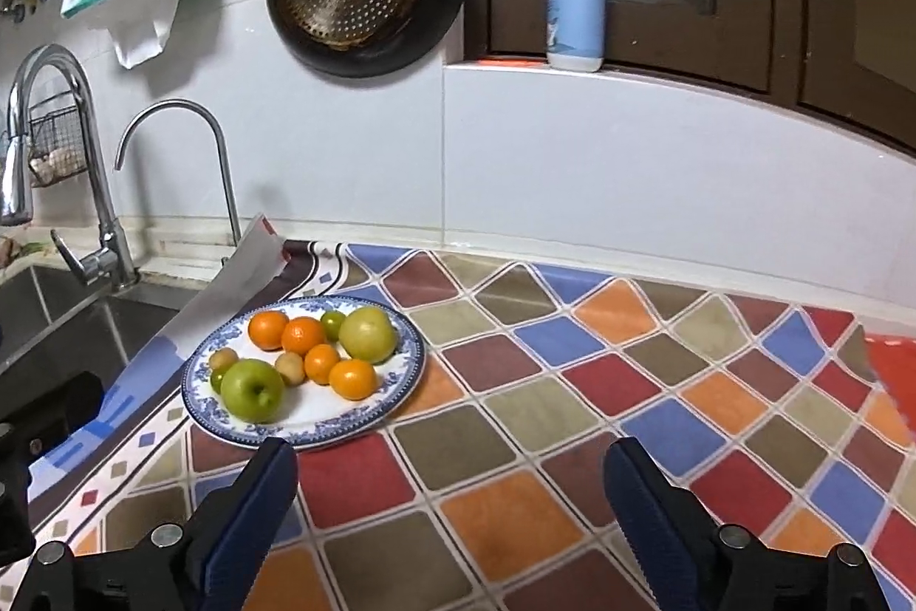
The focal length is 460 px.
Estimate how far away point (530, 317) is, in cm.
47.3
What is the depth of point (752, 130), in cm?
36.8
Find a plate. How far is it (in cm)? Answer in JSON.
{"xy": [315, 417], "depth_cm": 33.4}
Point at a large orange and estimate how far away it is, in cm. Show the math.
Pixel: (302, 334)
Endpoints: (282, 347), (321, 323)
Size in pixels = sqrt((321 - 282)^2 + (347 - 323)^2) = 46 px
True size ≈ 4.0 cm
Distance from the camera = focal length * true size / size in pixels = 460 * 4.0 / 46 = 40.0 cm
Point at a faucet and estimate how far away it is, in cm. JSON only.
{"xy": [113, 241], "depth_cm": 54.2}
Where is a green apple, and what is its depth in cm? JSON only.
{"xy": [253, 387], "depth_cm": 31.2}
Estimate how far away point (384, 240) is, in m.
0.537
